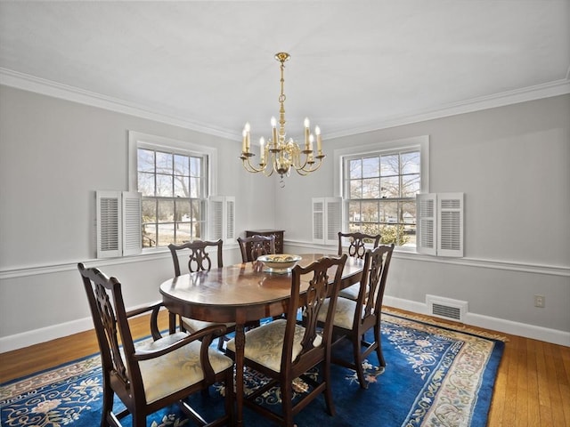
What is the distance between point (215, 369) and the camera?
1.69 m

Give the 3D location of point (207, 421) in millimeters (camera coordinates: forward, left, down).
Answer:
(1895, 486, 1313)

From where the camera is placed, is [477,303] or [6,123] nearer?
[6,123]

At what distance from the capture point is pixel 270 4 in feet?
6.05

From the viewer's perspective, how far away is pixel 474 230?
343 cm

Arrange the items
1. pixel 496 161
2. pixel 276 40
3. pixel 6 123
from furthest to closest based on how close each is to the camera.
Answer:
pixel 496 161
pixel 6 123
pixel 276 40

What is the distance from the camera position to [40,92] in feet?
9.59

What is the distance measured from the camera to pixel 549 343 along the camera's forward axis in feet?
9.70

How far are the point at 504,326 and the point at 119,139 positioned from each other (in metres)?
4.78

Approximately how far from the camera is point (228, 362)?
5.78ft

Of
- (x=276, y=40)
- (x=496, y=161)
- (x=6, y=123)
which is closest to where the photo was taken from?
(x=276, y=40)

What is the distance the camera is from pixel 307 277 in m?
2.32

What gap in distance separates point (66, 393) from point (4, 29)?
2.62m

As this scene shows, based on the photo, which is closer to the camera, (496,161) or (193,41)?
(193,41)

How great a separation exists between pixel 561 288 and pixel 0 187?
5399 millimetres

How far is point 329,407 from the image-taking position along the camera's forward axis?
6.35 feet

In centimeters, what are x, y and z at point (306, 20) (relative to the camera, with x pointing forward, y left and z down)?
(200, -15, -129)

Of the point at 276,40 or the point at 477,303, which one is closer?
the point at 276,40

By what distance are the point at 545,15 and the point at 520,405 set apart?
2596 mm

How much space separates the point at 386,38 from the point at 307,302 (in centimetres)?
197

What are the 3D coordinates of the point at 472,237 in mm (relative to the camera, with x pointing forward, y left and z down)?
(3441, -2150, 281)

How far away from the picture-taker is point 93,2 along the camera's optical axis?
1.83 m

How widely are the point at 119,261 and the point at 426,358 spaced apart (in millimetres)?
3378
